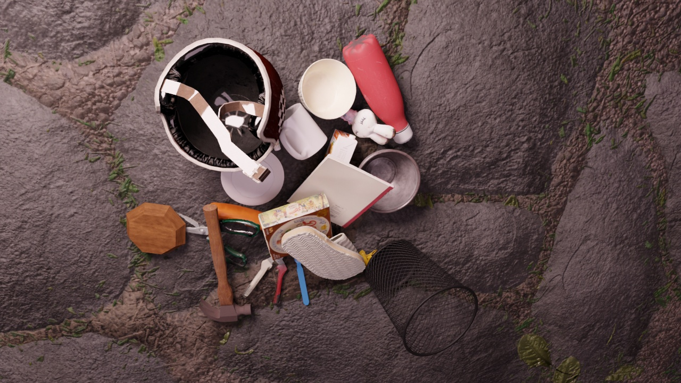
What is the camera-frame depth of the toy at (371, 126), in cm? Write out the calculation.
Opposite edges: (347, 111), (388, 141)
Actual span across the line of sight: about 10.6 cm
Apparent span = sqrt((388 - 347)^2 + (141 - 111)^2) = 51 px
Focal length: about 490 px
Distance = focal length * actual span / apparent span = 490 * 10.6 / 51 = 101.8 cm
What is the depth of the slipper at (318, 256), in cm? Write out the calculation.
Opposite edges: (281, 245), (364, 262)
Actual span across the line of sight: about 18.7 cm
Apparent span = sqrt((364 - 281)^2 + (262 - 245)^2) = 85 px
Distance = focal length * actual span / apparent span = 490 * 18.7 / 85 = 107.8 cm
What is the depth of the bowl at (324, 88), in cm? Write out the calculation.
Opposite edges: (327, 58), (327, 119)
Actual span across the line of sight: about 12.2 cm
Apparent span = 119 - 58 = 61 px
Distance = focal length * actual span / apparent span = 490 * 12.2 / 61 = 98.0 cm
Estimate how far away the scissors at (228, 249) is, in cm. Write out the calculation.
Opposite edges: (177, 213), (246, 264)
Actual span across the line of sight: about 18.8 cm
Apparent span = sqrt((246 - 177)^2 + (264 - 213)^2) = 86 px
Distance = focal length * actual span / apparent span = 490 * 18.8 / 86 = 107.1 cm
